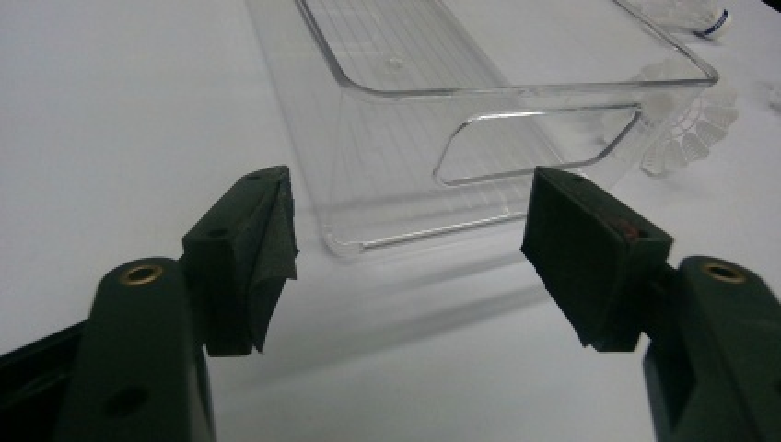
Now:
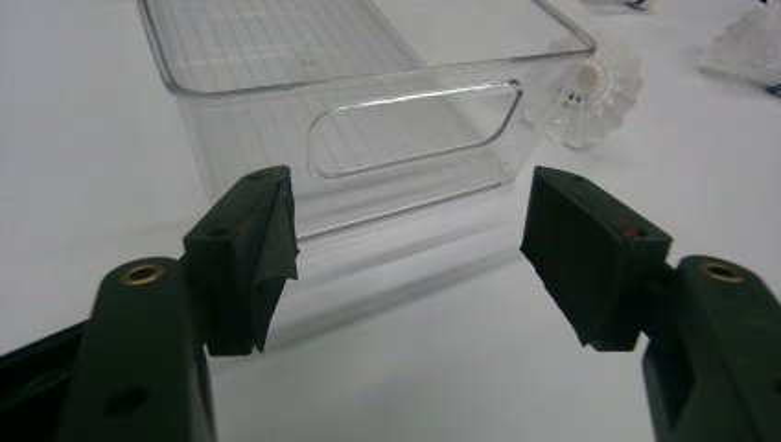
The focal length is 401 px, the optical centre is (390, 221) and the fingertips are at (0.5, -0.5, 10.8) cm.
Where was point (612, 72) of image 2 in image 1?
[697, 101]
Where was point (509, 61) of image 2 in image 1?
[638, 85]
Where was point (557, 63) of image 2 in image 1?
[680, 90]
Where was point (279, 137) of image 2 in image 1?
[421, 141]
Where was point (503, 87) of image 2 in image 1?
[622, 109]
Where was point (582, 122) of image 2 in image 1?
[660, 148]
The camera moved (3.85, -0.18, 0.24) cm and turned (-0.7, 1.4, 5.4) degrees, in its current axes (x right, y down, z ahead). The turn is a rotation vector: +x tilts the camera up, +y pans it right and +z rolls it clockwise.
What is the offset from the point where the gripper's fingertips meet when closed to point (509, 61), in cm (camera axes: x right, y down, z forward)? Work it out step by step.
Match in image 1: (638, 85)
Lens distortion: small
Without the rotation = (638, 85) rotated by (0.7, -1.4, -5.4) degrees = (612, 59)
Disparity in x = 612 - 509 = 103 px
Pixels from centre = 612 - 390 = 222 px
Depth = (focal length * move right - pixels from centre * move ahead) / disparity = (401 * 3.85 - 222 * 0.24) / 103 = (1543.85 - 53.28) / 103 = 1490.57 / 103 = 14.5 cm
Right of the camera = (x - centre x) * depth / focal length = (509 - 390) * 14.5 / 401 = 4.3 cm
Down from the camera = (y - centre y) * depth / focal length = (61 - 221) * 14.5 / 401 = -5.8 cm
From the fingertips = (right, down, depth) - fingertips = (4.3, -5.8, 14.5) - (0.5, -0.5, 10.8) = (3.8, -5.3, 3.7) cm
Would closing now pinch that exact spot? no
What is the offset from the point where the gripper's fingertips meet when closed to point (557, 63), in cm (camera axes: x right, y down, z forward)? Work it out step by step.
Match in image 1: (680, 90)
Lens distortion: small
Without the rotation = (680, 90) rotated by (0.7, -1.4, -5.4) degrees = (653, 61)
Disparity in x = 653 - 557 = 96 px
Pixels from centre = 653 - 390 = 263 px
Depth = (focal length * move right - pixels from centre * move ahead) / disparity = (401 * 3.85 - 263 * 0.24) / 96 = (1543.85 - 63.12) / 96 = 1480.73 / 96 = 15.4 cm
Right of the camera = (x - centre x) * depth / focal length = (557 - 390) * 15.4 / 401 = 6.4 cm
Down from the camera = (y - centre y) * depth / focal length = (63 - 221) * 15.4 / 401 = -6.1 cm
From the fingertips = (right, down, depth) - fingertips = (6.4, -6.1, 15.4) - (0.5, -0.5, 10.8) = (5.9, -5.6, 4.6) cm
Would closing now pinch that exact spot? no
